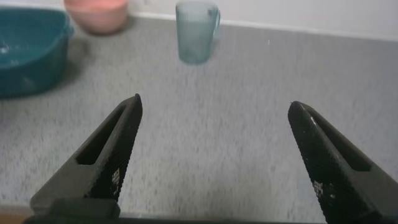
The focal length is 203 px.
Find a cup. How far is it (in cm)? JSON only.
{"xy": [196, 31], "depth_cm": 39.2}
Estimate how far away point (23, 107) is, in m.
0.33
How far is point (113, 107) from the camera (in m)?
0.35
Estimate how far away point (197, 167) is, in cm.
28.0
